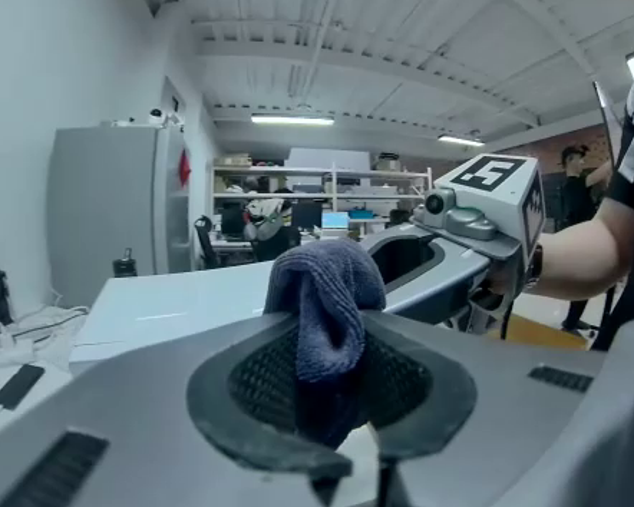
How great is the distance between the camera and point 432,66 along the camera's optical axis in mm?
1778

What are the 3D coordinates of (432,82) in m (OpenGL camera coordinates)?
(1.452, 2.057, -1.937)

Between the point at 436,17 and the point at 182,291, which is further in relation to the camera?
the point at 436,17

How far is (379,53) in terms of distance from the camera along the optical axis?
1679 mm

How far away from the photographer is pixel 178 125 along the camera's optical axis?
56.43 inches

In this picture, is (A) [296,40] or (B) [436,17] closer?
(B) [436,17]

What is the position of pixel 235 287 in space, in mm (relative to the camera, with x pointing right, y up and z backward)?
(-152, -67, -405)

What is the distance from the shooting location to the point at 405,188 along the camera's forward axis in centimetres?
425.2

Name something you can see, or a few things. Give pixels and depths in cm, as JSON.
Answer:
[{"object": "cloth", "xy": [324, 291], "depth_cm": 8.7}]

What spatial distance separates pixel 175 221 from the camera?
2.864 feet

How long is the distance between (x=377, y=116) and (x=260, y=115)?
7.146ft

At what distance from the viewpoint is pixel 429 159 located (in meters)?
4.144

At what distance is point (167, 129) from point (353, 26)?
1.988 m

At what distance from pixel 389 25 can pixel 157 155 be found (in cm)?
223.3

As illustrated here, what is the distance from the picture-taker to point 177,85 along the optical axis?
1.247 meters

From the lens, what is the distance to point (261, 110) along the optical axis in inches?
120.06

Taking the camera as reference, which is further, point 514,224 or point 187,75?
point 187,75

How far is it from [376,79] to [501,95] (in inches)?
80.07
